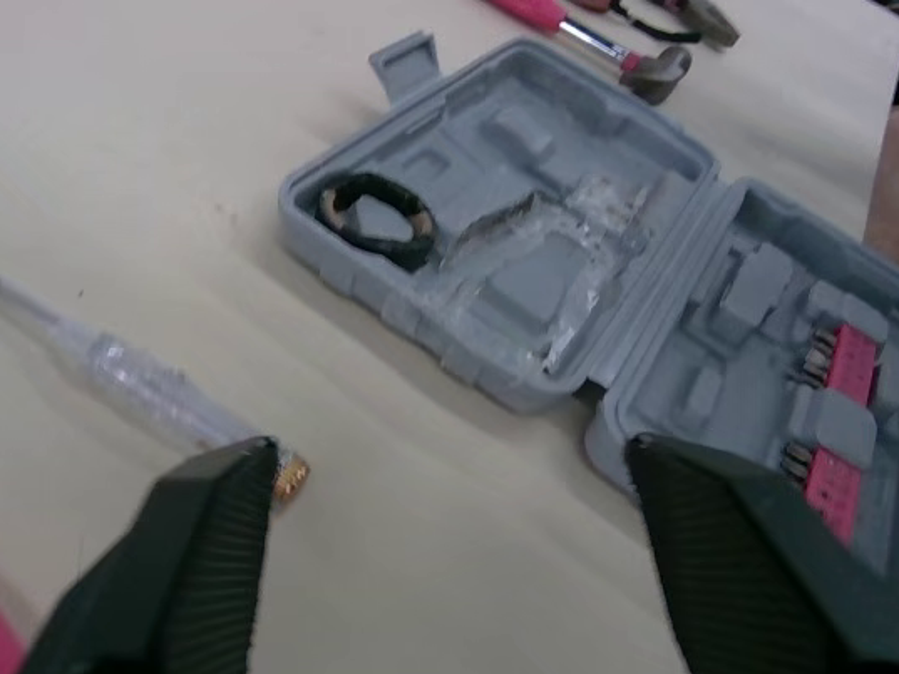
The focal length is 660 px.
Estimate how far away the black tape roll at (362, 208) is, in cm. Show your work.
True size ≈ 4.2 cm
Endpoints: (322, 190), (433, 241)
Apparent size = √((433 - 322)² + (241 - 190)²) = 122 px
Depth = focal length · true size / apparent size = 660 · 4.2 / 122 = 22.7 cm
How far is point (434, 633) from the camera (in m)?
0.17
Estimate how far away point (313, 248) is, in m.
0.21
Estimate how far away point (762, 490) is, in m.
0.07
